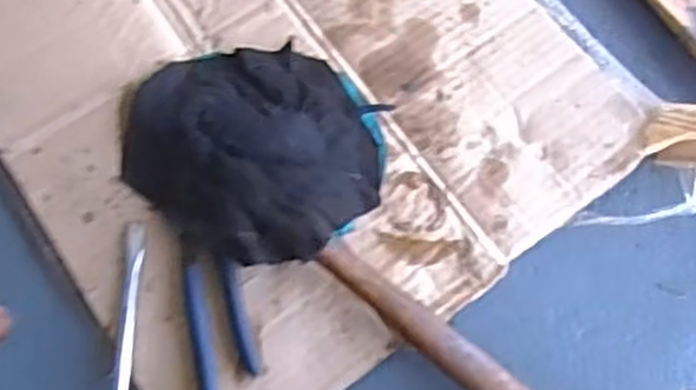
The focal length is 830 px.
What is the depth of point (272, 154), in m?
0.61
